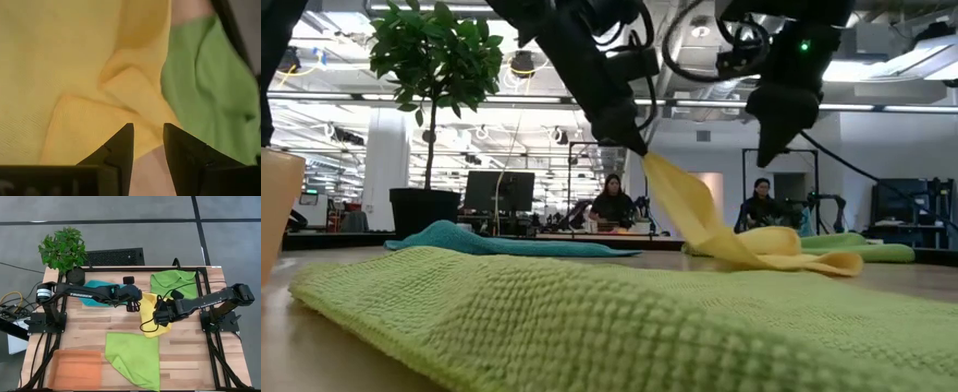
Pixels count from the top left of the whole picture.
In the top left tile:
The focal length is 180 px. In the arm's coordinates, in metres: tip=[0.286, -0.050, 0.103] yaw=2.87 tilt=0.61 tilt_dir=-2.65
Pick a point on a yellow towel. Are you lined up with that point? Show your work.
Yellow towel: at (82, 117)
Where the gripper would land if lowered straight down: (97, 118)
Error right in the image ≈ -0.018 m
Error up in the image ≈ 0.001 m
Image right, in the arm's axes = (cos(yaw), sin(yaw)) = (cos(2.87), sin(2.87)) = (-0.963, 0.268)
Image up, in the arm's axes = (-sin(yaw), cos(yaw)) = (-0.268, -0.963)
Move = error right · image right + error up · image up = -0.018 · (-0.963, 0.268) + 0.001 · (-0.268, -0.963) = (0.017, -0.006) m
New position = tip + move = (0.286, -0.050) + (0.017, -0.006) = (0.303, -0.056) m
Length of the move = √(0.017² + (-0.006)²) = 0.018 m
Lined up (within 0.02 m)? 0.018 < 0.02, so yes
